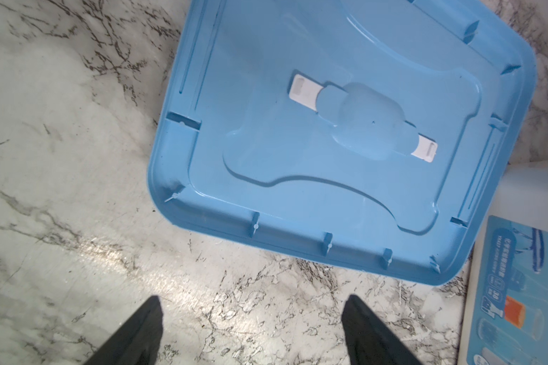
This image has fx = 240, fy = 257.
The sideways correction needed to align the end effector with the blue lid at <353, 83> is 89 millimetres right.
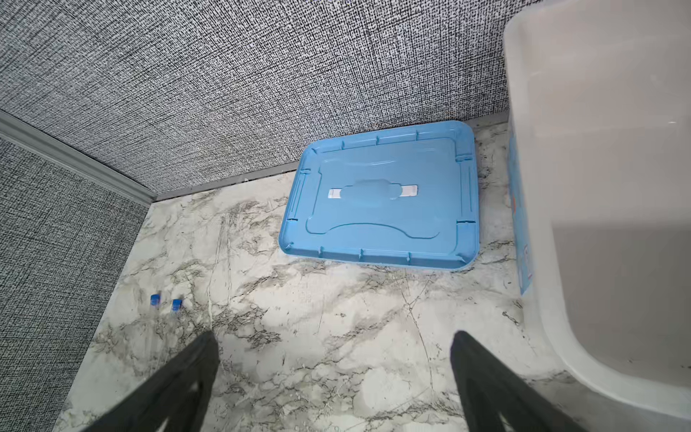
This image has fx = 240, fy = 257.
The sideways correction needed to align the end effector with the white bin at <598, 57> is 297 millimetres right.
